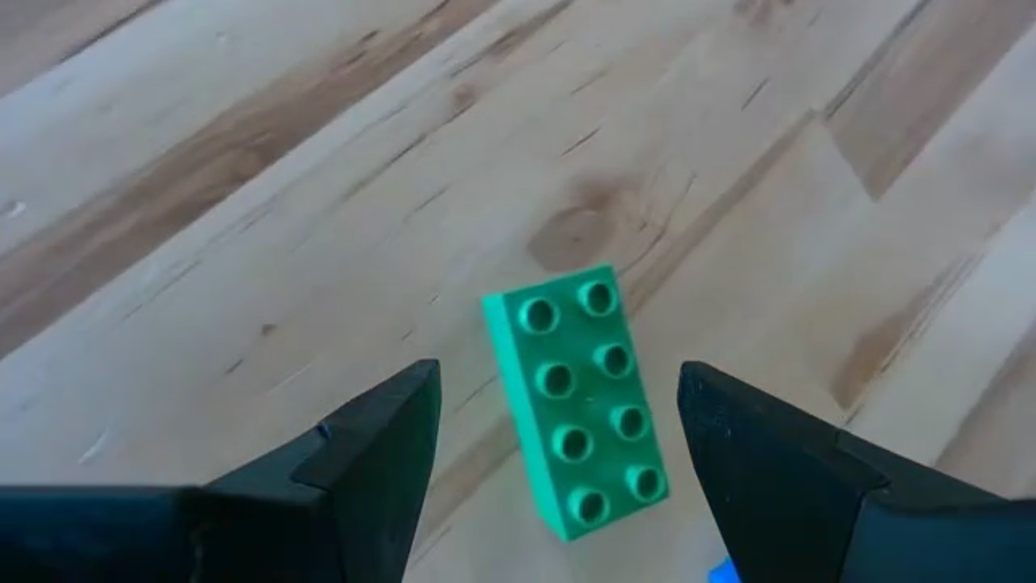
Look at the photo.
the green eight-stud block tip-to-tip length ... 6.0 cm
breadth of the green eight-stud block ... 3.4 cm
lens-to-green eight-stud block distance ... 12.9 cm
